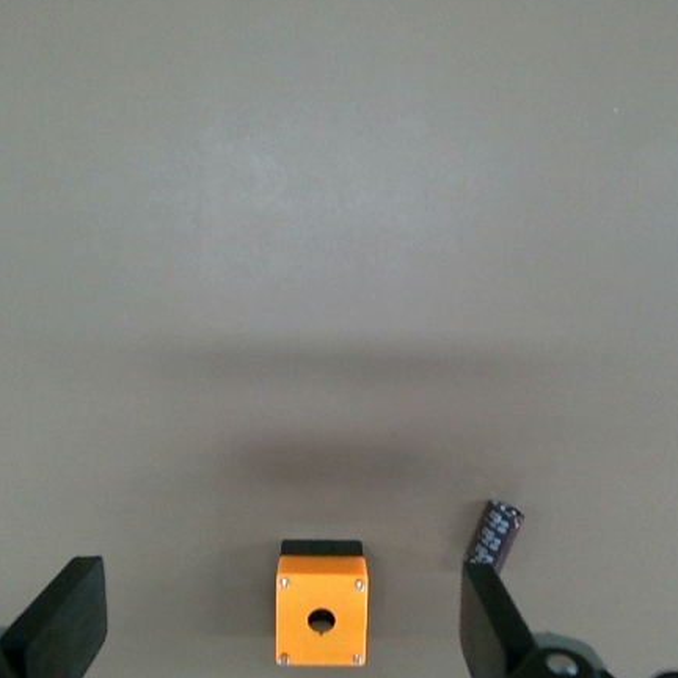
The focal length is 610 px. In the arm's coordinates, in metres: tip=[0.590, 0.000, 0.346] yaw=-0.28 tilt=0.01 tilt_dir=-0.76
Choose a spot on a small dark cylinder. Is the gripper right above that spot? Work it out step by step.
Small dark cylinder: pixel (499, 532)
Going straight down, the gripper lands at: (309, 377)
Gap right in the image ≈ 0.157 m
Gap up in the image ≈ -0.131 m
Image right, in the arm's axes = (cos(yaw), sin(yaw)) = (cos(-0.28), sin(-0.28)) = (0.961, -0.276)
Image up, in the arm's axes = (-sin(yaw), cos(yaw)) = (0.276, 0.961)
Move = gap right × image right + gap up × image up = 0.157 × (0.961, -0.276) + (-0.131) × (0.276, 0.961) = (0.115, -0.169) m
Target = tip + move = (0.590, 0.000) + (0.115, -0.169) = (0.705, -0.169) m
Length of the move = √(0.115² + (-0.169)²) = 0.204 m
Lined up (within 0.02 m)? 0.204 ≥ 0.02, so no
